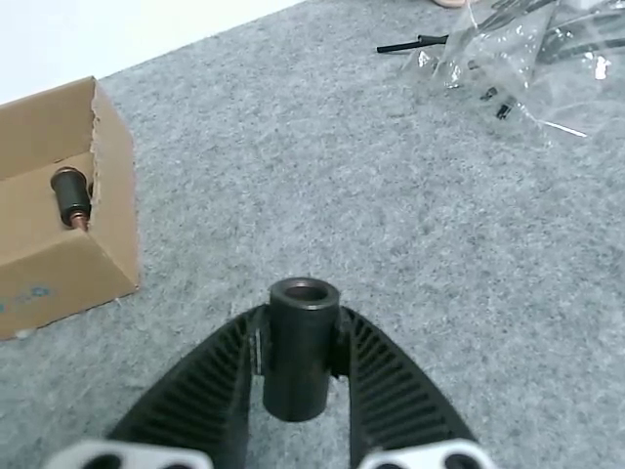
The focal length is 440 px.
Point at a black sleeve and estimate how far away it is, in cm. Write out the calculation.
Pixel: (301, 353)
Opposite edges: (286, 420), (306, 278)
Span in the image = √((306 − 286)² + (420 − 278)²) = 143 px
Real span ≈ 4.1 cm
Depth = focal length × real span / span in the image = 440 × 4.1 / 143 = 12.6 cm
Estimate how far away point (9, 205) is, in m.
0.303
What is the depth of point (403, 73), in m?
0.324
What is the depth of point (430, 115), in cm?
28.9
